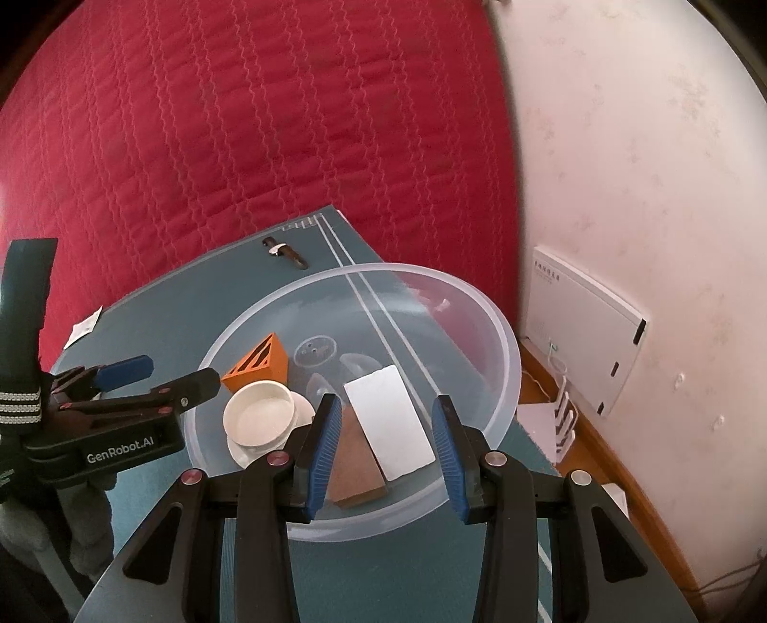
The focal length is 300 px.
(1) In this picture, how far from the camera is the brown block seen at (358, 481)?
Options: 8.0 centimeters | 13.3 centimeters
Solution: 13.3 centimeters
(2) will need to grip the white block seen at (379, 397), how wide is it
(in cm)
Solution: 2.9 centimeters
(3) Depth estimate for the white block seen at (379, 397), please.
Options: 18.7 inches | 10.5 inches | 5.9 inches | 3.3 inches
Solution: 5.9 inches
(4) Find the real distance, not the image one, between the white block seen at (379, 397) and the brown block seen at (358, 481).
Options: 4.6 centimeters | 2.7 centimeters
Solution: 4.6 centimeters
